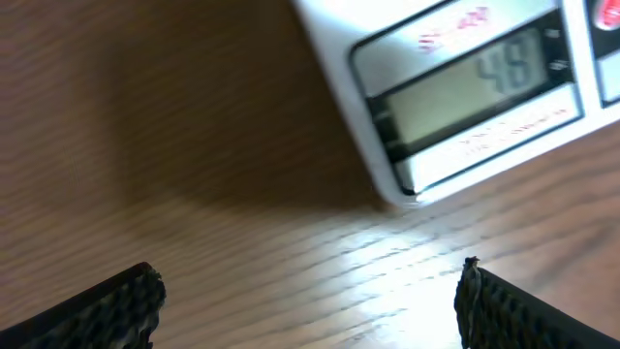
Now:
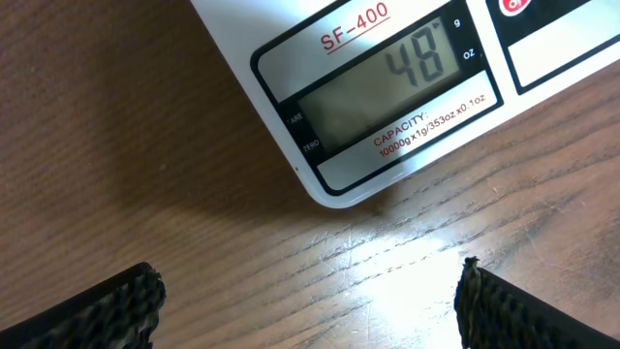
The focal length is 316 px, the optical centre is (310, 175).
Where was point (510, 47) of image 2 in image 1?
[599, 61]
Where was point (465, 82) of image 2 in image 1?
[550, 93]
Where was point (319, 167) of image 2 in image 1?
[397, 164]
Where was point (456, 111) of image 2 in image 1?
[537, 120]
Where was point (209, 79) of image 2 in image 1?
[287, 68]
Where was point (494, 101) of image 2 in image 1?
[576, 113]
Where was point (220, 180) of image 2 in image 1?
[285, 171]
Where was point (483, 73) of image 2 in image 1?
[570, 84]
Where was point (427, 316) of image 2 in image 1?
hidden
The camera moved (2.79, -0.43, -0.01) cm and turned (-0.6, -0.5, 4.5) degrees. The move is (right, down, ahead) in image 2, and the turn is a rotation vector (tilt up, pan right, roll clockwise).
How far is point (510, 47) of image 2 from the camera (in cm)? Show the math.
Match in image 1: (599, 61)
Lens distortion: small
With the camera's turn undone = (599, 61) rotated by (0.6, 0.5, -4.5) degrees = (595, 34)
Parallax in x = 595 − 510 = 85 px
Pixels from centre = 595 − 310 = 285 px
Depth = (focal length × move right − pixels from centre × move ahead) / parallax = (316 × 2.79 − 285 × (-0.01)) / 85 = (881.64 − (-2.85)) / 85 = 884.49 / 85 = 10.4 cm
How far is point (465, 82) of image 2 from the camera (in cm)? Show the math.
Match in image 1: (550, 93)
Lens distortion: small
With the camera's turn undone = (550, 93) rotated by (0.6, 0.5, -4.5) degrees = (548, 70)
Parallax in x = 548 − 465 = 83 px
Pixels from centre = 548 − 310 = 238 px
Depth = (focal length × move right − pixels from centre × move ahead) / parallax = (316 × 2.79 − 238 × (-0.01)) / 83 = (881.64 − (-2.38)) / 83 = 884.02 / 83 = 10.7 cm
